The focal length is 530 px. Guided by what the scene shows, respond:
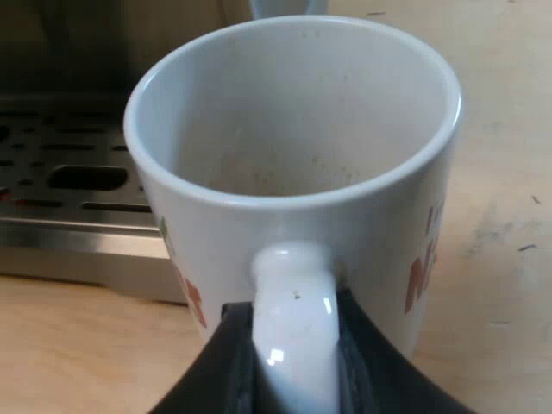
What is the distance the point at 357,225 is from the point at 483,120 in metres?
0.301

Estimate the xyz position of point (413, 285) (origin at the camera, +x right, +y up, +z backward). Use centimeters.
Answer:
(3.8, -2.0, -15.6)

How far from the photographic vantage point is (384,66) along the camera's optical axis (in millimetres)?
158

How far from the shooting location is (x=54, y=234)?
31.4cm

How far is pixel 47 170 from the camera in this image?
34.8cm

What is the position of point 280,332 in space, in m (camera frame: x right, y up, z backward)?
(-0.001, -0.021, -0.095)

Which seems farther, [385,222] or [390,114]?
[390,114]

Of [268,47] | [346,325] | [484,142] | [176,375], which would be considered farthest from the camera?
[484,142]

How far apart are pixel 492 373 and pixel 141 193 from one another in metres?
0.219

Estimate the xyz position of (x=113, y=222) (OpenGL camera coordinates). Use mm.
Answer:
(-99, -4, -307)

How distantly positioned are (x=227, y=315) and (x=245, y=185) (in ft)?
0.309

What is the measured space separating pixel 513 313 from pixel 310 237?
21.5 cm

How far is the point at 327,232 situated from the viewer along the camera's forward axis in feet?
0.375

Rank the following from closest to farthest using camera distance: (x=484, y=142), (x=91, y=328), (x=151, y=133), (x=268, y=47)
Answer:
1. (x=151, y=133)
2. (x=268, y=47)
3. (x=91, y=328)
4. (x=484, y=142)

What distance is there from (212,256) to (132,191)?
0.214 metres

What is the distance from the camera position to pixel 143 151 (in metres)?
0.123

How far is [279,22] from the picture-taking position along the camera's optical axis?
157 millimetres

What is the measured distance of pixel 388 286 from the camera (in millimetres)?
141

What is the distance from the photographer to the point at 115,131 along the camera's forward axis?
1.181 ft

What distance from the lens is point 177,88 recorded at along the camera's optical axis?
152 mm

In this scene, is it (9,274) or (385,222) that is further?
(9,274)

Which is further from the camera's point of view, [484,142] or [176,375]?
[484,142]

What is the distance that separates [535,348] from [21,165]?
13.01 inches
